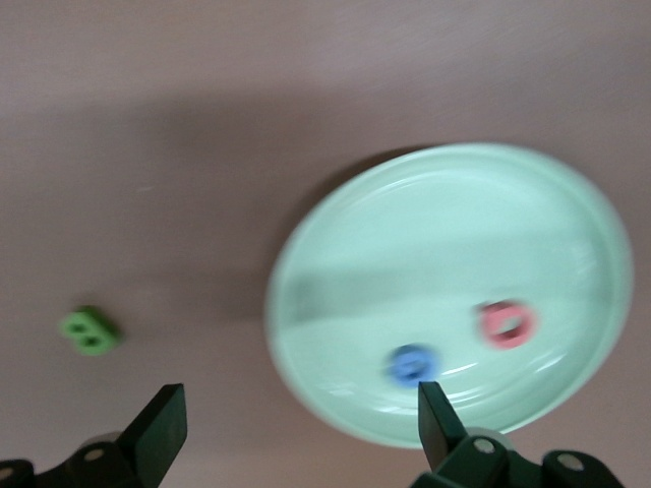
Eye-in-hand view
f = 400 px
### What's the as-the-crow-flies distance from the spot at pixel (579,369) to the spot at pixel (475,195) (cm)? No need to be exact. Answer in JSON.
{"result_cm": 13}

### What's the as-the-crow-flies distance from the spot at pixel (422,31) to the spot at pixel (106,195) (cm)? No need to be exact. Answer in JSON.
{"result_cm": 19}

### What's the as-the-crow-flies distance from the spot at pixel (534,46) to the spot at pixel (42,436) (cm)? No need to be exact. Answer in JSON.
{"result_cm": 42}

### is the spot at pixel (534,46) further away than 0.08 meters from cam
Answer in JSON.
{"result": true}

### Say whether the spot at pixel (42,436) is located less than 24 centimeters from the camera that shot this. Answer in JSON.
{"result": false}

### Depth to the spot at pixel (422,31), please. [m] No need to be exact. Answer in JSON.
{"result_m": 0.19}

